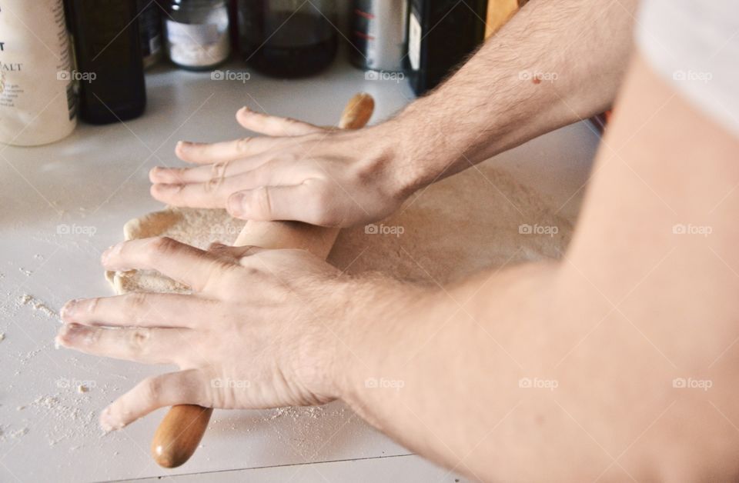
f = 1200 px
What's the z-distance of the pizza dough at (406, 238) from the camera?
The pizza dough at (406, 238) lies at roughly 862 mm from the camera.
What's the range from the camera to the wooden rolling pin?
The image puts the wooden rolling pin at a depth of 812 mm.
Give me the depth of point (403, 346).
Point (403, 346) appears at a camera distance of 644 mm.
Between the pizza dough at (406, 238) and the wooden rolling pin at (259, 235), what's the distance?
The vector from the pizza dough at (406, 238) to the wooden rolling pin at (259, 235) has a length of 113 mm.
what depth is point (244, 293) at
Point (244, 293) appears at a camera distance of 711 mm.
